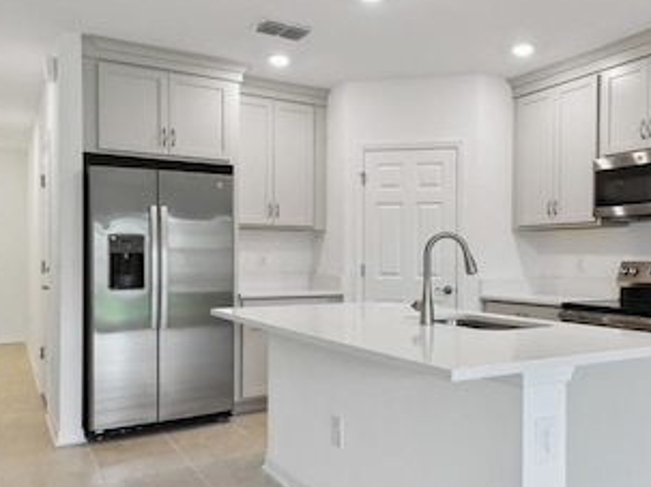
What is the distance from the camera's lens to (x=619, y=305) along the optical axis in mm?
3583

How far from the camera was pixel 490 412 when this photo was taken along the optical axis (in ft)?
5.93

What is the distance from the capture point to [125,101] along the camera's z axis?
4.46m

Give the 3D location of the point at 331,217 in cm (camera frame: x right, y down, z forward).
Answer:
(8, -20, 527)

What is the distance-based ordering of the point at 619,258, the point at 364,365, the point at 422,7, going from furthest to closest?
the point at 619,258 → the point at 422,7 → the point at 364,365

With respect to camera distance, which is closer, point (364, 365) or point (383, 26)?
point (364, 365)

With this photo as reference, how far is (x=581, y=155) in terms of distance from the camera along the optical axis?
4187 mm

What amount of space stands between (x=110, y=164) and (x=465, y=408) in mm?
3160

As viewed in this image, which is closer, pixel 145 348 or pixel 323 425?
pixel 323 425

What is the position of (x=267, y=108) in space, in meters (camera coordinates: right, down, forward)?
(-0.42, -1.06, 5.21)

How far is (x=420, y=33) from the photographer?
3974 millimetres

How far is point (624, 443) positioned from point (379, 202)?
129 inches

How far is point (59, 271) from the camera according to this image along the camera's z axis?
14.3 ft

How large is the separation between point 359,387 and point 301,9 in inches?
86.2

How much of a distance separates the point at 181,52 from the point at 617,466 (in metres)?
3.80

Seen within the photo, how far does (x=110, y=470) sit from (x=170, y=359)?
926 millimetres

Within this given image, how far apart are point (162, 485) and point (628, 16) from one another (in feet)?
11.6

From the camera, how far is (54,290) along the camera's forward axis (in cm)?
449

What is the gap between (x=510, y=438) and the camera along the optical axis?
1.71 meters

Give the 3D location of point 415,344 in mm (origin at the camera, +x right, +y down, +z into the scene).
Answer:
(276, 303, 1915)

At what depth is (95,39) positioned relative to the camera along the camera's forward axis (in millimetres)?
4342

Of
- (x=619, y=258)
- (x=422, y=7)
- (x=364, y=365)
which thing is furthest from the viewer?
(x=619, y=258)

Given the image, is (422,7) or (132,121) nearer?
(422,7)
